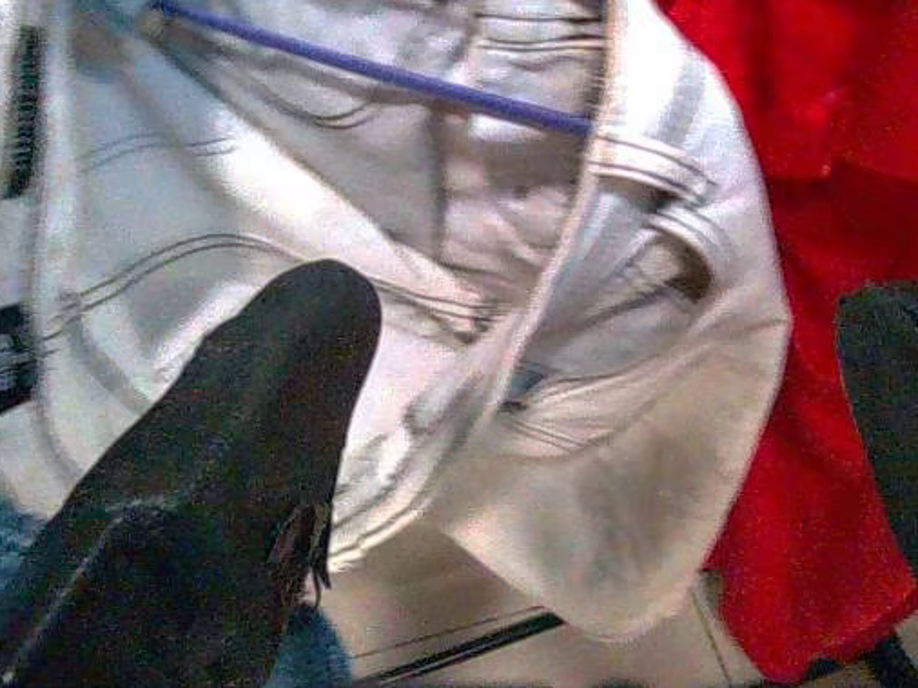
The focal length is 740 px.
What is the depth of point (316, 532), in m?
0.081
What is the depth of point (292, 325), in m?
0.080
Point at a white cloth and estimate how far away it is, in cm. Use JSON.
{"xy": [574, 376], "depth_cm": 31.0}
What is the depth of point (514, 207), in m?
0.319
